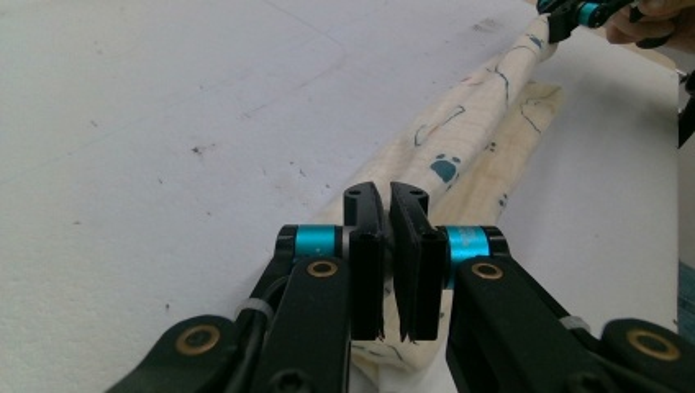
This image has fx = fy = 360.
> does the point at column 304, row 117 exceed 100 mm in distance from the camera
yes
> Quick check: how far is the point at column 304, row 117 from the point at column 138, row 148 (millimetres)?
98 mm
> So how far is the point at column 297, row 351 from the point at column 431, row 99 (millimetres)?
260 mm
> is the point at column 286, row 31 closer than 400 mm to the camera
yes
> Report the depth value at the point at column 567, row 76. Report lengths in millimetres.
359 mm
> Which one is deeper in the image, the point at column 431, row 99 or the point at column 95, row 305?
the point at column 431, row 99
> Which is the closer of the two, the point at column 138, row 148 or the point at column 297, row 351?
the point at column 297, row 351
